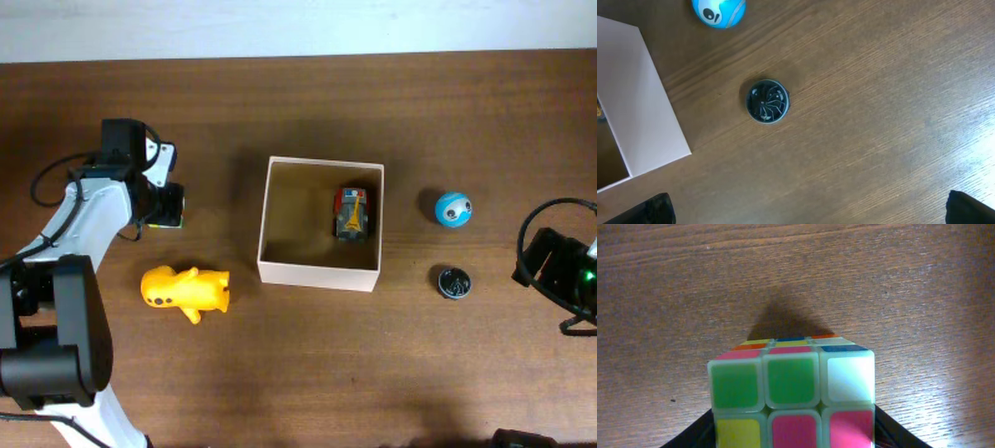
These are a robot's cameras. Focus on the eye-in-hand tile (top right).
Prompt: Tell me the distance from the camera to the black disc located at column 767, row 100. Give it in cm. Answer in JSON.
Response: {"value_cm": 31.8}

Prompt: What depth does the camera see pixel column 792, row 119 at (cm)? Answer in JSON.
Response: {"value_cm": 33.9}

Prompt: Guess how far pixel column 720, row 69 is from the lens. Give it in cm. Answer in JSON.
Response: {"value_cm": 35.2}

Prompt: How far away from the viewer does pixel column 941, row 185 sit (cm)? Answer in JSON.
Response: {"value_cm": 31.2}

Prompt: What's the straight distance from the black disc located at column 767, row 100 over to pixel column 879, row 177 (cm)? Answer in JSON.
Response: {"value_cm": 16.4}

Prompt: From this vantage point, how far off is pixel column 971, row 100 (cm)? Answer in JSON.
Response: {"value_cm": 29.7}

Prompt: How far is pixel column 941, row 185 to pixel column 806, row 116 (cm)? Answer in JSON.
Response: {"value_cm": 18.1}

